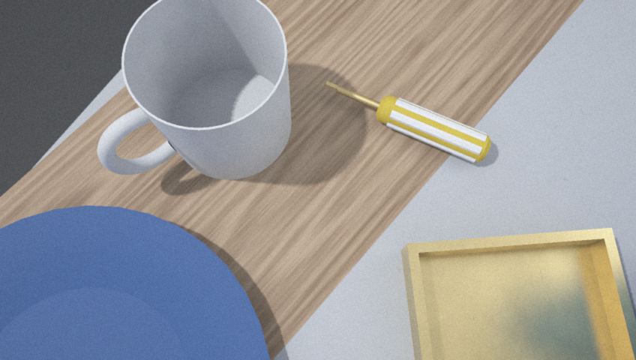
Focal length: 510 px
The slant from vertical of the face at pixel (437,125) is 83 deg.
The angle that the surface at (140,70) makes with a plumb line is 1 deg.
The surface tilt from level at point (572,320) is 0 deg.
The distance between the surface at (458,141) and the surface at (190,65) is 191 millimetres.
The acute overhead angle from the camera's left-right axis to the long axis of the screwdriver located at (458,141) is 25 deg.
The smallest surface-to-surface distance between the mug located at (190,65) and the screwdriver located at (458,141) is 28 millimetres.
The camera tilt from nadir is 18 deg.
